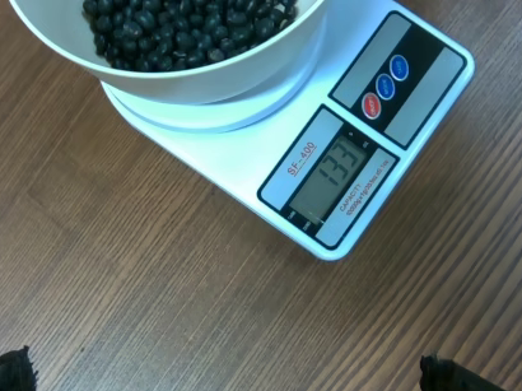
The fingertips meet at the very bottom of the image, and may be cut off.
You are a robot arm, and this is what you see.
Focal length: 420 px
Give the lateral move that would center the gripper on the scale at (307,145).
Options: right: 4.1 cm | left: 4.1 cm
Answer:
right: 4.1 cm
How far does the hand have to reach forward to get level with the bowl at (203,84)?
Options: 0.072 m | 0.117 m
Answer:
0.117 m
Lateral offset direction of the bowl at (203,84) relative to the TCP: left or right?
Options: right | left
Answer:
left
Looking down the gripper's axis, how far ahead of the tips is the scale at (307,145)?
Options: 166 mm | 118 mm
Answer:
166 mm
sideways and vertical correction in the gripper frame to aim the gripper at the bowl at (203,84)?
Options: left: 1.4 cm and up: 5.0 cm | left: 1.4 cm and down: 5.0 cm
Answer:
left: 1.4 cm and up: 5.0 cm
